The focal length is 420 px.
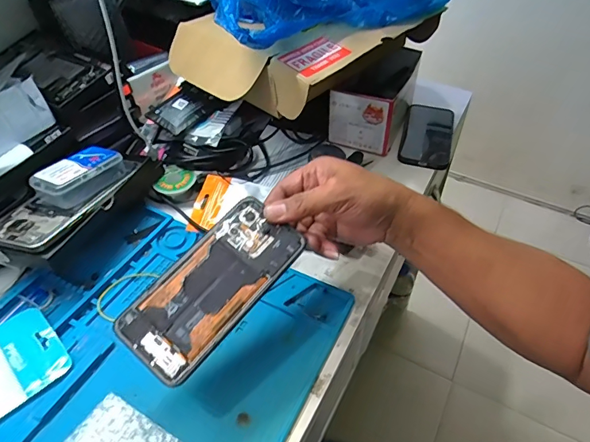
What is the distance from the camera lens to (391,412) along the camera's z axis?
1160 millimetres

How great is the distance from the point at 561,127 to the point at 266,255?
4.360ft

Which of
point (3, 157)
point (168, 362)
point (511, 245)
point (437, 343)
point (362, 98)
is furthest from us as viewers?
point (437, 343)

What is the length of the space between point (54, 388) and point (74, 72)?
15.19 inches

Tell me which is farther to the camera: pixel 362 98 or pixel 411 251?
pixel 362 98

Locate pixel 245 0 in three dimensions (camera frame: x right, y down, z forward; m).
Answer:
(-0.063, -0.286, 0.543)

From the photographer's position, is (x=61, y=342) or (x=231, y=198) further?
(x=231, y=198)

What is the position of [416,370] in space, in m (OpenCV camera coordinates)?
(0.338, 0.412, 1.165)

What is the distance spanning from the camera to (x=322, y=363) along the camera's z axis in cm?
40.9

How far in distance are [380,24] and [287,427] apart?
1.526 feet

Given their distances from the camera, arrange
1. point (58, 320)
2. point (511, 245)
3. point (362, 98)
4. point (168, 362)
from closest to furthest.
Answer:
point (168, 362) < point (511, 245) < point (58, 320) < point (362, 98)

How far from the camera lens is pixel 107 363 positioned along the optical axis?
409mm

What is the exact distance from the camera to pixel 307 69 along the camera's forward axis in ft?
1.551

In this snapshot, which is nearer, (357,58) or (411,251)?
(411,251)

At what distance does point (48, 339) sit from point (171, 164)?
249 mm

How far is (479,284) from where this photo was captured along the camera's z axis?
1.273ft

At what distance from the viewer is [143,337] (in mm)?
353

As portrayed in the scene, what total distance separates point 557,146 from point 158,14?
1300 mm

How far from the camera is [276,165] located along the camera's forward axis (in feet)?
1.984

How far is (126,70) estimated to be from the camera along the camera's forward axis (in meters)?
0.609

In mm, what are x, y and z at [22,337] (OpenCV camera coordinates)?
(-255, 109, 424)

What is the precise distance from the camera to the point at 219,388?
0.395 m

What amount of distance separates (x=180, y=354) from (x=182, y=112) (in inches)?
14.70
